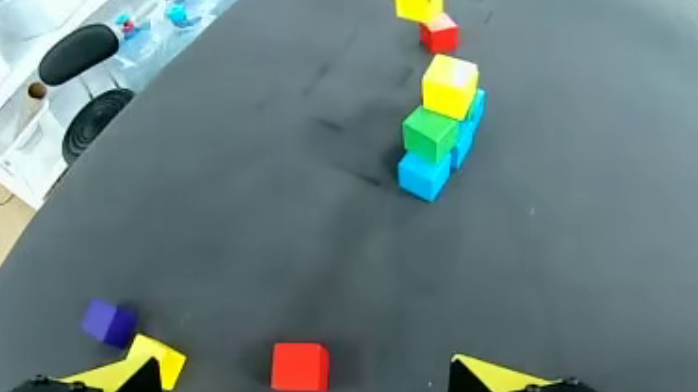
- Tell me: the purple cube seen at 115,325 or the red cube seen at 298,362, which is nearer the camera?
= red cube
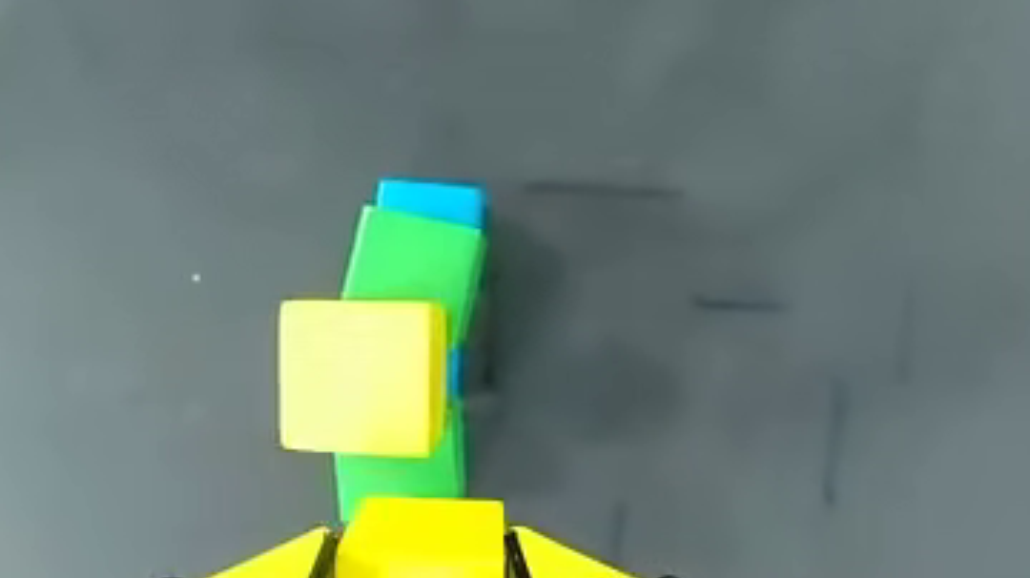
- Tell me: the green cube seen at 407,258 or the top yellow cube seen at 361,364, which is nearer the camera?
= top yellow cube
